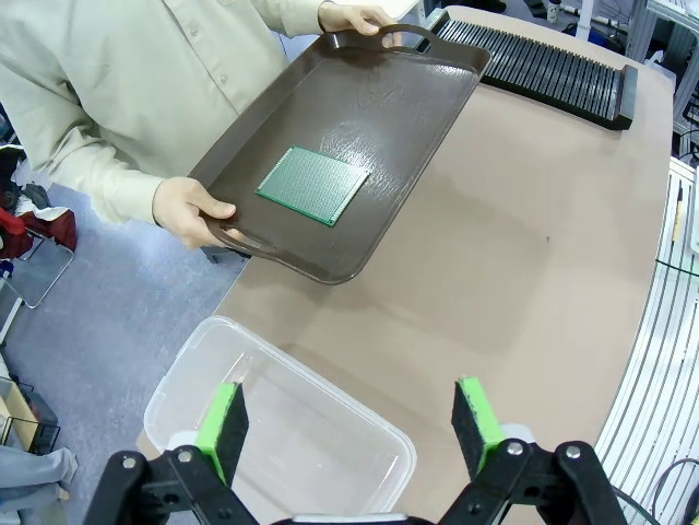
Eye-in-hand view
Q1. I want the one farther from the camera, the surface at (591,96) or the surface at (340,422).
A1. The surface at (591,96).

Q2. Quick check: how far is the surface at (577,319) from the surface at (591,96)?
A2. 43.7 cm.

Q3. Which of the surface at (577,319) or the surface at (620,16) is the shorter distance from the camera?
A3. The surface at (577,319).

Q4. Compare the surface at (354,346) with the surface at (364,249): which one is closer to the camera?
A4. The surface at (364,249).

